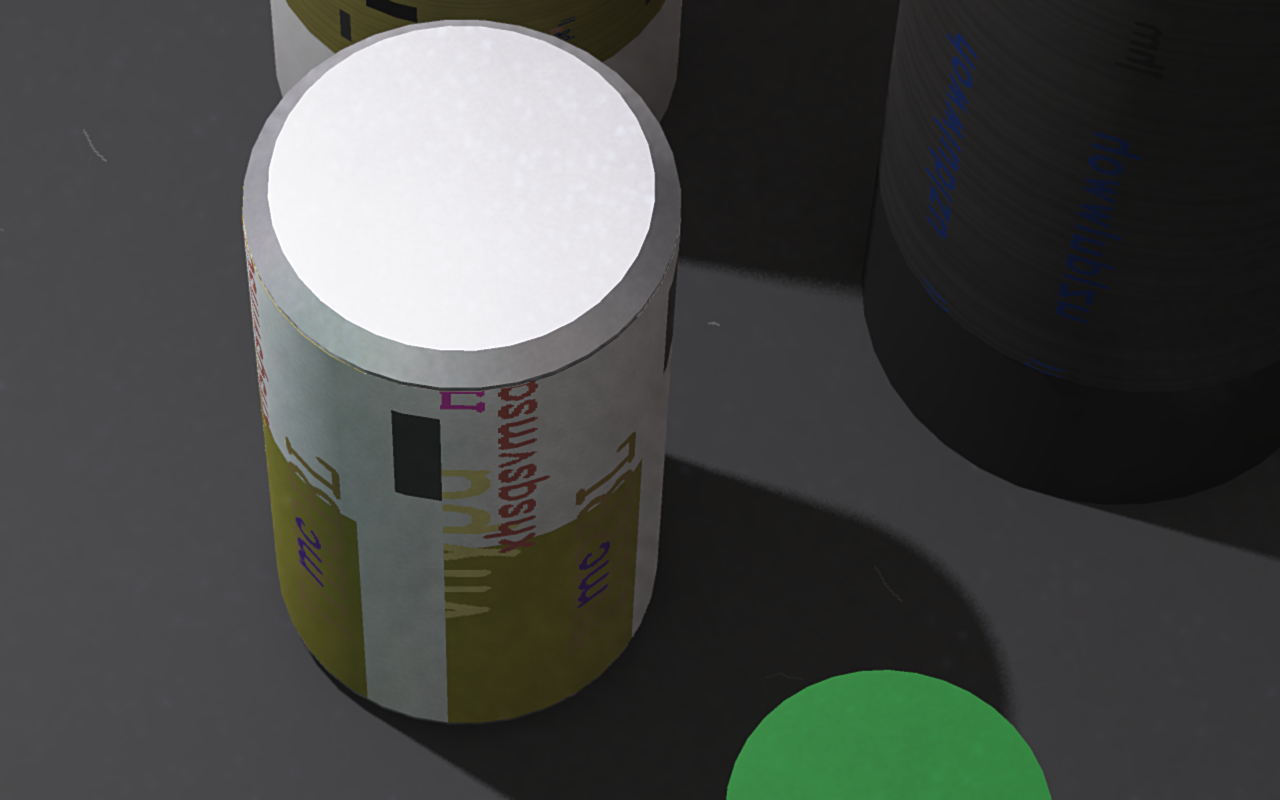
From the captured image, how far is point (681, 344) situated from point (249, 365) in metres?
0.078

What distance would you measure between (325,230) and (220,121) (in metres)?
0.161

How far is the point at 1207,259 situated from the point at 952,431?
84 mm

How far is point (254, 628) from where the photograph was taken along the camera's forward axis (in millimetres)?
724

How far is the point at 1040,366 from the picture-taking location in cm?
70.6

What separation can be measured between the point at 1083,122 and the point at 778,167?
13.8 centimetres

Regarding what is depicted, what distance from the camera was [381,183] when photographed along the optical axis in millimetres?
626

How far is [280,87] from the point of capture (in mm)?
779

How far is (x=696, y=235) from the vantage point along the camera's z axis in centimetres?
76.7

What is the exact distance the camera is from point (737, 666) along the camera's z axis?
72.3 cm

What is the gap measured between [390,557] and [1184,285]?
0.446ft

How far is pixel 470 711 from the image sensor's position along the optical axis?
707 millimetres

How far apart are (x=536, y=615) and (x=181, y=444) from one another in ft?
0.304

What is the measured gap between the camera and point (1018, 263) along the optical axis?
0.685 meters

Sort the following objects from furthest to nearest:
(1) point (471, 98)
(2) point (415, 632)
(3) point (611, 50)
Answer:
(3) point (611, 50), (2) point (415, 632), (1) point (471, 98)

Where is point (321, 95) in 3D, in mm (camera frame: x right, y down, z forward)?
(-48, -46, 633)

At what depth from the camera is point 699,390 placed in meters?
0.750

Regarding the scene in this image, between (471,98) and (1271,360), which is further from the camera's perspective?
(1271,360)

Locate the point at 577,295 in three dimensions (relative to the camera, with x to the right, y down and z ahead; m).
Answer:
(-0.009, -0.015, 0.617)

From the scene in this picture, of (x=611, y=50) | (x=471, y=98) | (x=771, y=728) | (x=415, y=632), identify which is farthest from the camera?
(x=611, y=50)

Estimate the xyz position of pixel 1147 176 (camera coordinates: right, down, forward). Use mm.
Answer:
(79, -35, 650)

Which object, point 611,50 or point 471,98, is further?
point 611,50

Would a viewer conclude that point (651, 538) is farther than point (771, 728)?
Yes
